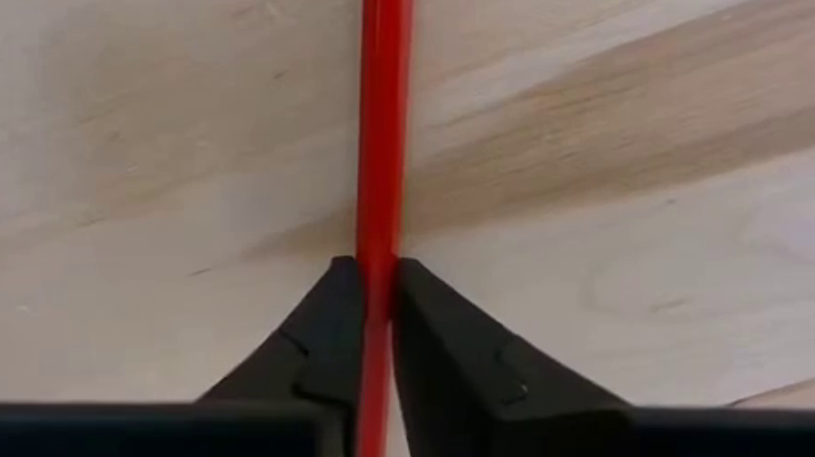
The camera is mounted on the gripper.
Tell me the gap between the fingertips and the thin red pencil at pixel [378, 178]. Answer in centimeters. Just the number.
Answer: 2.3
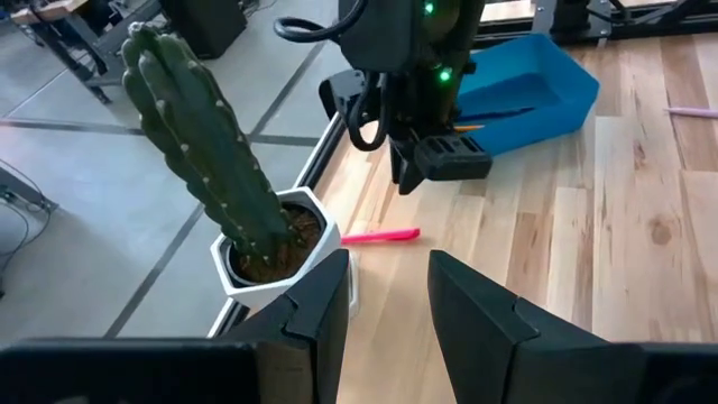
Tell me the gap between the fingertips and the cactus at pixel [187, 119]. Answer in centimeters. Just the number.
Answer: 20.4
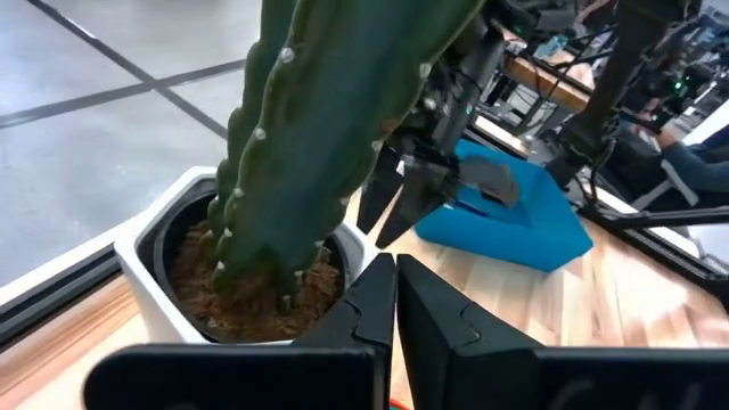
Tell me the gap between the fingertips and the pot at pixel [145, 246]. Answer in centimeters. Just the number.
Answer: 14.7
